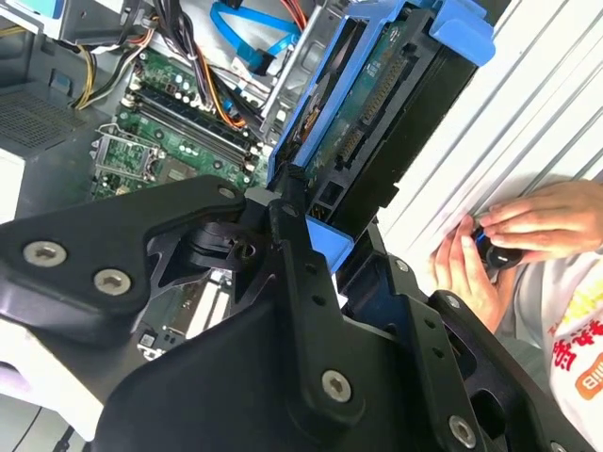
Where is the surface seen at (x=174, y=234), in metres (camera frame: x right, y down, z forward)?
(-0.031, 0.003, 0.094)

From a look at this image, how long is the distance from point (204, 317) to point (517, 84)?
1.519 feet

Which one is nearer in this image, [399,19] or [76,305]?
[76,305]

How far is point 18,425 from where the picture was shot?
127.2 centimetres

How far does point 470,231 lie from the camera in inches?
18.64

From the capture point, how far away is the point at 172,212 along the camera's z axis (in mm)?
92

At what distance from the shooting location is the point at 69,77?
0.416m

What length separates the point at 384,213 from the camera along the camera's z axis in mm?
491

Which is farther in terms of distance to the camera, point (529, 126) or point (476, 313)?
point (476, 313)

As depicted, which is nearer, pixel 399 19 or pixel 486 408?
pixel 486 408

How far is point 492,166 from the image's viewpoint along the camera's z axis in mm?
458

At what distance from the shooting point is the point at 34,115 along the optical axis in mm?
359

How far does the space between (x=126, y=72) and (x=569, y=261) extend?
73.1cm

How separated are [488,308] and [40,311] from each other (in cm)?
51.5

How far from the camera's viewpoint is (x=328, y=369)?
0.214ft

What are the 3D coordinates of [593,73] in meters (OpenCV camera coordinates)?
(0.321, -0.165, 0.404)

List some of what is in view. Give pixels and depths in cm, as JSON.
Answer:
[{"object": "disk", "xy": [377, 104], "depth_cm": 11.4}]

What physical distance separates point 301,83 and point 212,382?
25.1 cm
